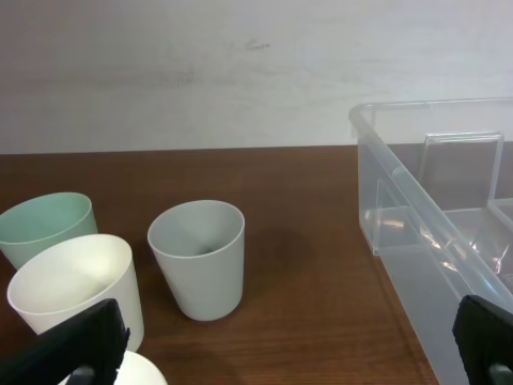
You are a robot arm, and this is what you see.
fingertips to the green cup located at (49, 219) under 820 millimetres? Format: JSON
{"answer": true}

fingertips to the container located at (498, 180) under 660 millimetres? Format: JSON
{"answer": true}

